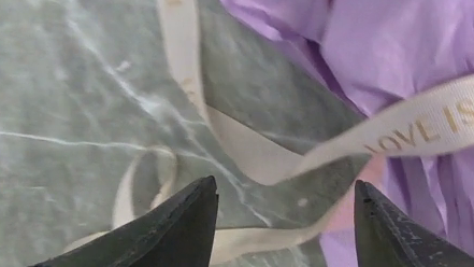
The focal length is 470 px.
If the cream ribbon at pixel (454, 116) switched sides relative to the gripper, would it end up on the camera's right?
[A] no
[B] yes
A
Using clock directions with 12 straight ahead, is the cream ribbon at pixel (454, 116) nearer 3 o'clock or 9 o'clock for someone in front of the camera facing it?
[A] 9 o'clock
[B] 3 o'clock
A
